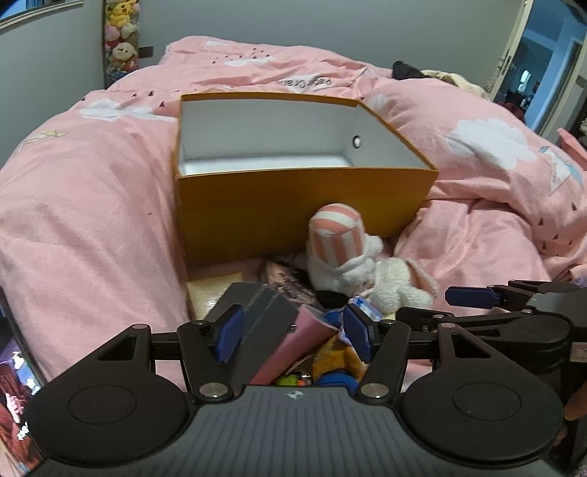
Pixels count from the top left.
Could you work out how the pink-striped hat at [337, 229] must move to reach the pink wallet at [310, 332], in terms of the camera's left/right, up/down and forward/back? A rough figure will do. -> Left 26 millimetres, down 90 millimetres, back 26 millimetres
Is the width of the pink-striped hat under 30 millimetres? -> No
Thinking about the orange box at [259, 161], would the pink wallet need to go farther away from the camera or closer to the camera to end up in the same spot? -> Farther
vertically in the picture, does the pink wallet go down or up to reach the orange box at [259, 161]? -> Up
